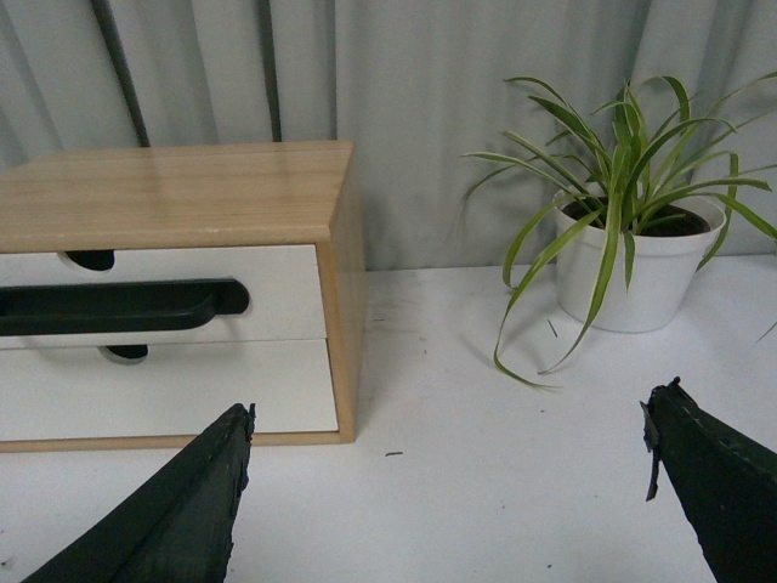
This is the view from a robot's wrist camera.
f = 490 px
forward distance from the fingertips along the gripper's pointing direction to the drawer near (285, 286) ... 0.23 m
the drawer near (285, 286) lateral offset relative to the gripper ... left by 0.08 m
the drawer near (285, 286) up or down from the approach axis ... down
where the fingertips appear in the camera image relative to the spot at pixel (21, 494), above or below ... above
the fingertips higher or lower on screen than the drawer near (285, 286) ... lower
